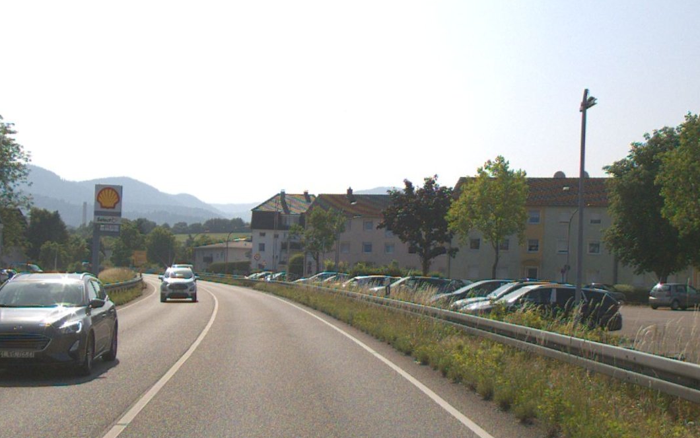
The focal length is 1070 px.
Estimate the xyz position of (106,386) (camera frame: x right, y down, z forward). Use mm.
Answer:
(-3358, 2199, 14524)

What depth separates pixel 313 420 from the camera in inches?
442

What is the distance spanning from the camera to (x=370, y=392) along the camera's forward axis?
14.0 meters

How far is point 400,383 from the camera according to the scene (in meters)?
15.1

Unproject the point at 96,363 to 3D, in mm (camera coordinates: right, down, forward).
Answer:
(-3920, 2121, 16271)

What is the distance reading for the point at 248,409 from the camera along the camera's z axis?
39.8 feet

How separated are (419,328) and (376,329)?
5.30 metres

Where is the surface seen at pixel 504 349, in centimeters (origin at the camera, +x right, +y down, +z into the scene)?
(202, 162, 1392)

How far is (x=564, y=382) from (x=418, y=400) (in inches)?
103

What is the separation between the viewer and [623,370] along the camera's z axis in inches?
407

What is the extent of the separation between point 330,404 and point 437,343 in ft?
21.0

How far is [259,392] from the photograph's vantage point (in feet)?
45.3

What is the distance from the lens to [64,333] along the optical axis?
1595cm

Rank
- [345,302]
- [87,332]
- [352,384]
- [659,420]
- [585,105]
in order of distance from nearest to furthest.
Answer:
1. [659,420]
2. [352,384]
3. [87,332]
4. [585,105]
5. [345,302]

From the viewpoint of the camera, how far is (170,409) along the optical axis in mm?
11992

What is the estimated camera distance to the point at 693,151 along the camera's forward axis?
6618 cm

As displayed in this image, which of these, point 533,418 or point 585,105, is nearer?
point 533,418

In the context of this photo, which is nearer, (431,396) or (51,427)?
(51,427)

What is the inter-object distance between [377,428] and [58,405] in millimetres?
4098

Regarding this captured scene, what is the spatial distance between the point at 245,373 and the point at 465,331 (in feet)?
15.1

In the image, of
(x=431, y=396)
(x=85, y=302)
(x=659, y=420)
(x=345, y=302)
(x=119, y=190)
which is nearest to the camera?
(x=659, y=420)

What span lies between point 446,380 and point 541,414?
187 inches

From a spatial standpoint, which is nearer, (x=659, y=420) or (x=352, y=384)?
(x=659, y=420)
